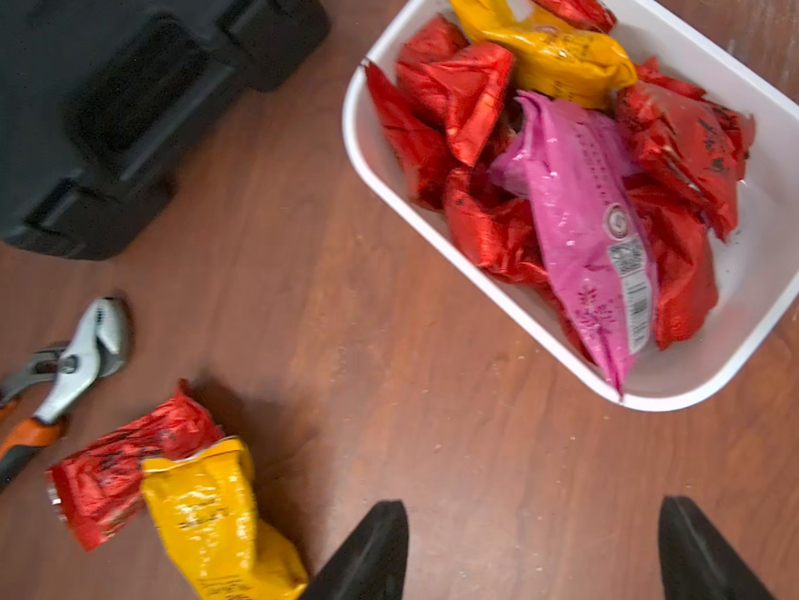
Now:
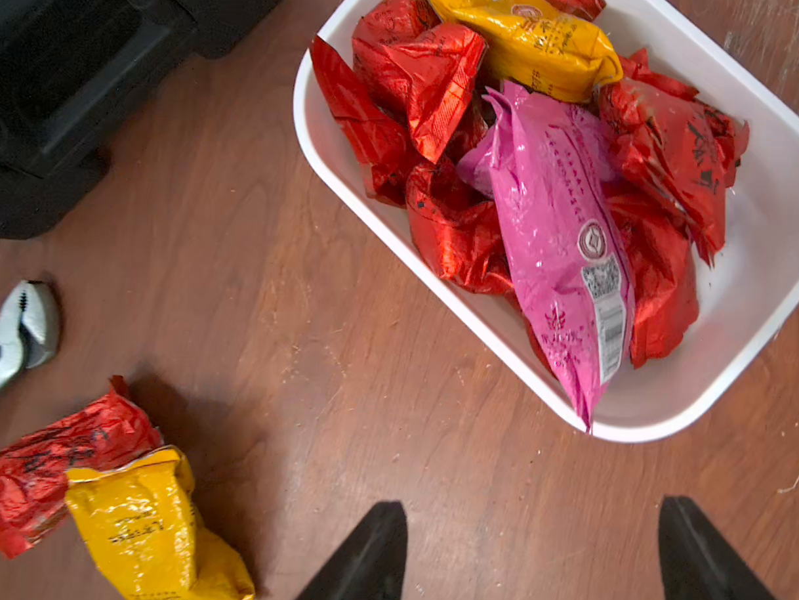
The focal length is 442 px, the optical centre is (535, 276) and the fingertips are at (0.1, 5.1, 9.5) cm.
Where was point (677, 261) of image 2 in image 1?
[695, 244]
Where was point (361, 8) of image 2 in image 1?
[402, 36]
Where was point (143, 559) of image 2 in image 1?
[209, 545]
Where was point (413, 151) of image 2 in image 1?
[451, 157]
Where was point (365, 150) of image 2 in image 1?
[412, 154]
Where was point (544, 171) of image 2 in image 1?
[572, 159]
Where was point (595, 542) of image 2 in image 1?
[630, 524]
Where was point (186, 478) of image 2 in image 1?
[247, 468]
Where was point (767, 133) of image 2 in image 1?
[772, 127]
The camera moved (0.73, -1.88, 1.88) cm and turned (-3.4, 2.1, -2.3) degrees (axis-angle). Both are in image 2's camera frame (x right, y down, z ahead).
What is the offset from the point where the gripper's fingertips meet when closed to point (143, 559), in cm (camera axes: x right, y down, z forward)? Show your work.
In image 1: (209, 545)
Lens distortion: small
With the camera's turn undone = (209, 545) rotated by (3.4, -2.1, 2.3) degrees = (185, 504)
Shift in y = 504 - 559 = -55 px
Pixels from centre = 504 - 276 = 228 px
Depth = (focal length · move down - pixels from centre · move ahead) / shift = (442 · (-1.88) - 228 · 1.88) / (-55) = (-830.96 - 428.64) / (-55) = -1259.6 / (-55) = 22.9 cm
Right of the camera ≈ -20.4 cm
Down from the camera ≈ 13.8 cm
From the fingertips = (right, down, depth) - fingertips = (-20.4, 13.8, 22.9) - (0.1, 5.1, 9.5) = (-20.5, 8.7, 13.4) cm
Between the fingers? no
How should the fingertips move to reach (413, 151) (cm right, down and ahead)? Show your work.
In image 1: (451, 157)
Lens distortion: small
With the camera's turn undone = (451, 157) rotated by (3.4, -2.1, 2.3) degrees = (438, 124)
Shift in y = 124 - 151 = -27 px
Pixels from centre = 124 - 276 = -152 px
Depth = (focal length · move down - pixels from centre · move ahead) / shift = (442 · (-1.88) - (-152) · 1.88) / (-27) = (-830.96 - (-285.76)) / (-27) = -545.2 / (-27) = 20.2 cm
Right of the camera ≈ -5.6 cm
Down from the camera ≈ -5.3 cm
From the fingertips = (right, down, depth) - fingertips = (-5.6, -5.3, 20.2) - (0.1, 5.1, 9.5) = (-5.7, -10.4, 10.7) cm
Between the fingers? no
